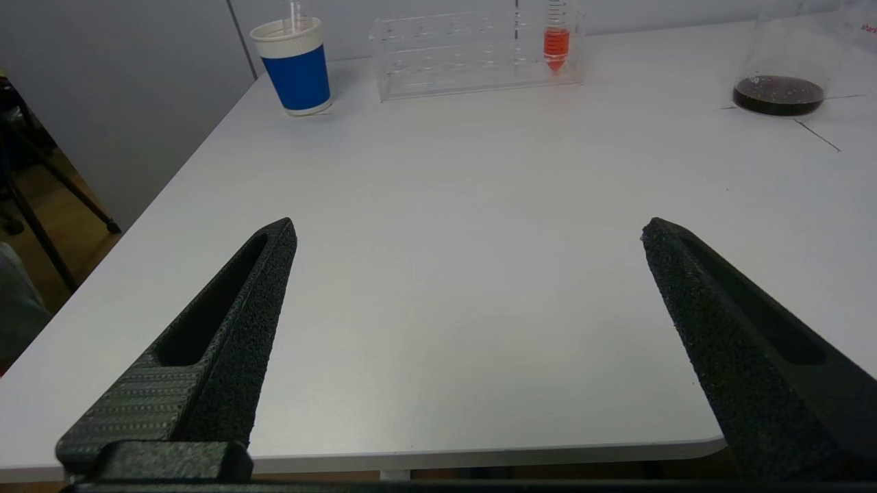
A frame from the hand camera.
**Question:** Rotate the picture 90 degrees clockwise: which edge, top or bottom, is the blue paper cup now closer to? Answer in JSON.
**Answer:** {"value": "top"}

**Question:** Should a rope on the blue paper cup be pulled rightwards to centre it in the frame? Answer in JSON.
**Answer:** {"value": "yes"}

